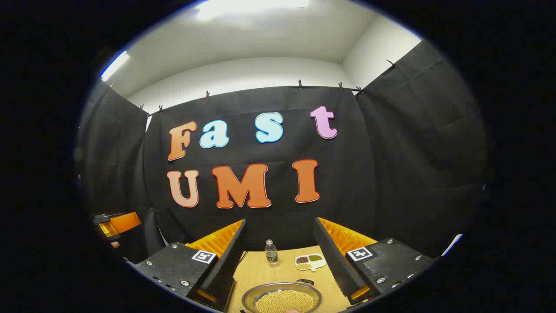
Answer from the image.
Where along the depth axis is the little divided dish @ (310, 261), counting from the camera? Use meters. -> around 0.517 meters
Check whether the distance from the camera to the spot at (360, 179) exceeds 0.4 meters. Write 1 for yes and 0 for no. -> 1
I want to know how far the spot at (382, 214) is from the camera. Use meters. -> around 0.708 meters
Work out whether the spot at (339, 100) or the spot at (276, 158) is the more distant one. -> the spot at (339, 100)
